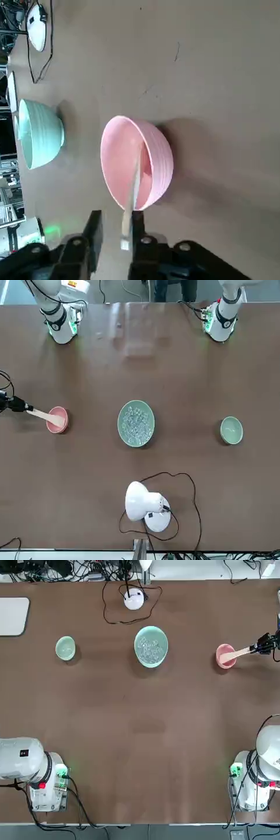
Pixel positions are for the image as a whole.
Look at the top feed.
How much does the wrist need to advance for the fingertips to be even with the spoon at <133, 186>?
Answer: Approx. 8.3 cm
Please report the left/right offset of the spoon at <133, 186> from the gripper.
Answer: Right by 1.1 cm
